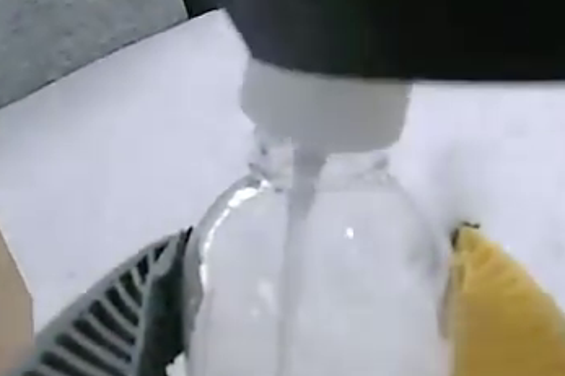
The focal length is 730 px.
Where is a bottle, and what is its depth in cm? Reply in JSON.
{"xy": [318, 266], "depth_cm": 10.5}
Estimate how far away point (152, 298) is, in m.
0.108
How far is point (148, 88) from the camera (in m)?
0.508
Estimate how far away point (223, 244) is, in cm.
11.2
